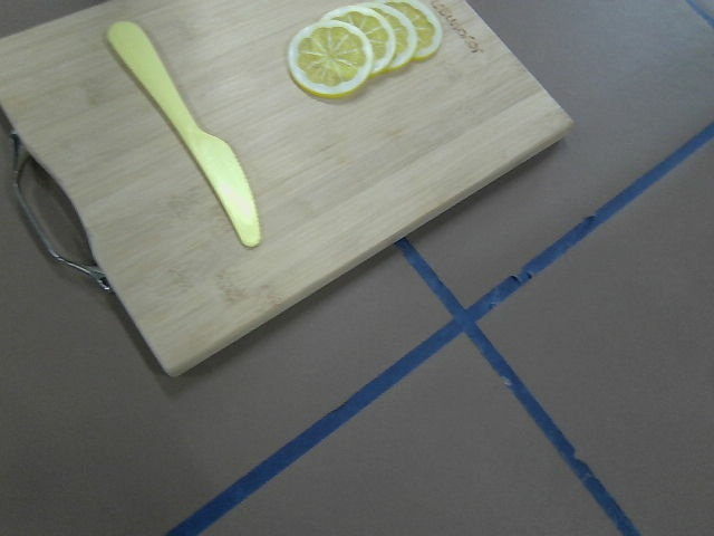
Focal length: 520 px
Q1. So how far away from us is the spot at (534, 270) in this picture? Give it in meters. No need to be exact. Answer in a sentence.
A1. From the lens, the spot at (534, 270) is about 0.36 m away.

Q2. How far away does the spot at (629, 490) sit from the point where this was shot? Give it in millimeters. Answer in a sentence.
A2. The camera sees the spot at (629, 490) at a depth of 315 mm.

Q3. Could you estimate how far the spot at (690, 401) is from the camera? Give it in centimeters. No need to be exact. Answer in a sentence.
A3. Looking through the camera, the spot at (690, 401) is about 34 cm away.

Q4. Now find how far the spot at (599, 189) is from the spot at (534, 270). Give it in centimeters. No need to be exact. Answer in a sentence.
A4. Measured in 3D, the distance from the spot at (534, 270) to the spot at (599, 189) is 9 cm.

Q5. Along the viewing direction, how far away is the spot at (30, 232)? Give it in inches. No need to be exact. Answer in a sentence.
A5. In camera coordinates, the spot at (30, 232) has a depth of 12 in.

